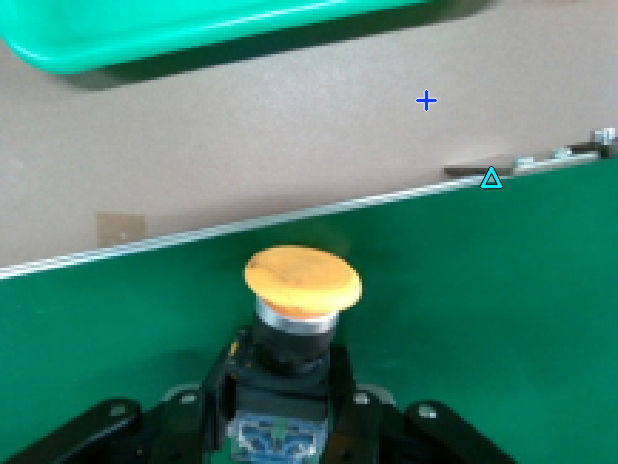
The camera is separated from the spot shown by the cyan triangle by 0.139m.
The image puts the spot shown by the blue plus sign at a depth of 0.198m.
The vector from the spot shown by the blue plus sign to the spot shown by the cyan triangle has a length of 0.077m.
